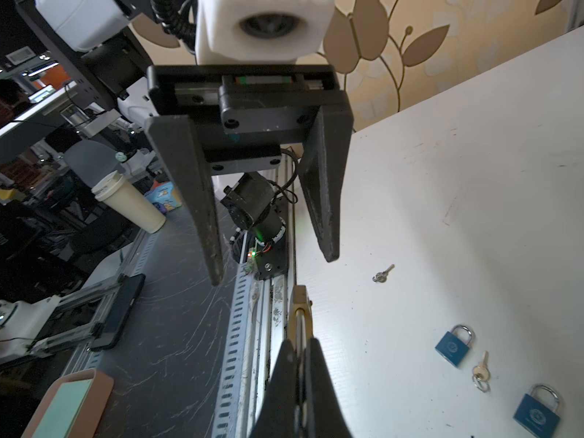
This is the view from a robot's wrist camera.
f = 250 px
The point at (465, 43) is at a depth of 0.563 m.
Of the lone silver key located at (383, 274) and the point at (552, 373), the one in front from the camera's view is the point at (552, 373).
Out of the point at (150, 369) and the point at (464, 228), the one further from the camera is the point at (150, 369).
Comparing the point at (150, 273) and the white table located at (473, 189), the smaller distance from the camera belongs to the white table located at (473, 189).
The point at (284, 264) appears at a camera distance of 0.457 m.
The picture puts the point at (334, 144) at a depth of 0.133 m.
